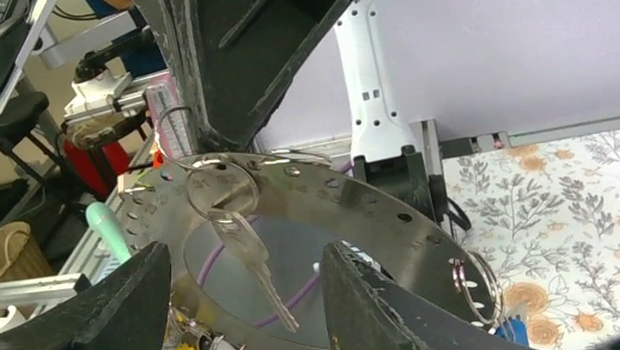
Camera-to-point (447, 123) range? 33.0 in
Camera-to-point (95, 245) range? 32.2 in
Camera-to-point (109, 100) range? 51.5 in
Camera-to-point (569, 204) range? 24.2 in
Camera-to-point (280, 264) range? 6.2 in
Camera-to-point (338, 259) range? 5.0 in
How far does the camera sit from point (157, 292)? 4.8 in
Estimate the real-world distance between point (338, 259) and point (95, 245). 31.0 in
